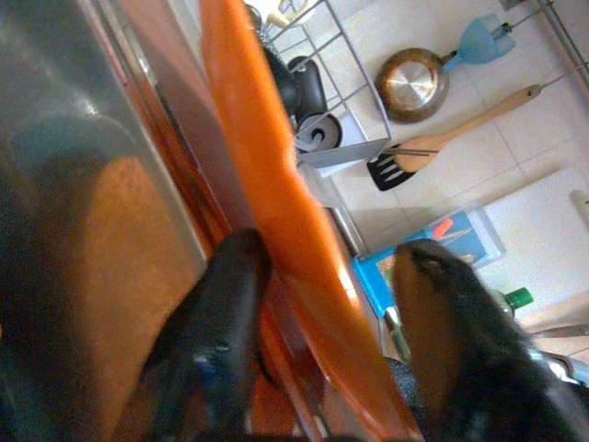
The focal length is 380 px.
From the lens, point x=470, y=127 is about 711 mm away.
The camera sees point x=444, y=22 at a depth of 714 mm.
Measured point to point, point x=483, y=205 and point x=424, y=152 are 159 mm apart.
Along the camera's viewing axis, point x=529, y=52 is 695 mm out.
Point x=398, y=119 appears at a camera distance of 719 mm.
